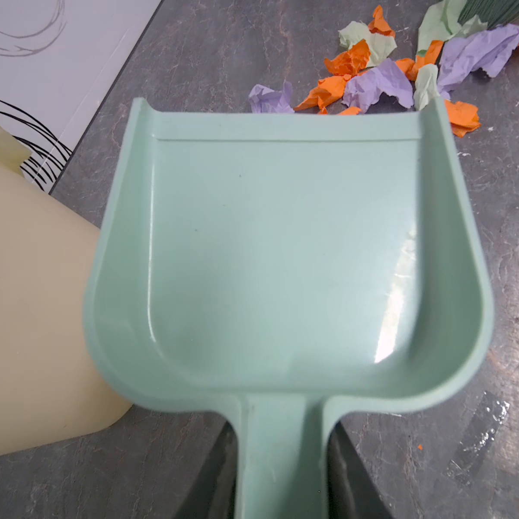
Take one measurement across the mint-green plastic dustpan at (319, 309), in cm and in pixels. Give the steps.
Physical span ≈ 13.4 cm
Edges: (84, 307), (492, 312)
Apparent span = sqrt((492 - 84)^2 + (312 - 307)^2) = 408 px
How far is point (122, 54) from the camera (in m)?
0.56
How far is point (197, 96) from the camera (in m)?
0.45
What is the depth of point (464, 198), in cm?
11.2
